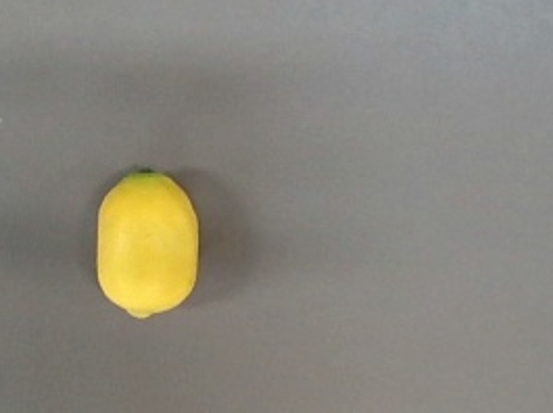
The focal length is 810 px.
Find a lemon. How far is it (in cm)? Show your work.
Pixel: (145, 220)
Opposite edges: (148, 172), (148, 316)
Apparent span = 316 - 172 = 144 px
Actual span ≈ 8.7 cm
Depth = focal length * actual span / apparent span = 810 * 8.7 / 144 = 48.9 cm
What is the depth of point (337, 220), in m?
0.524
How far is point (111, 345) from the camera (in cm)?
55.2
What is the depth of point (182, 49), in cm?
49.6
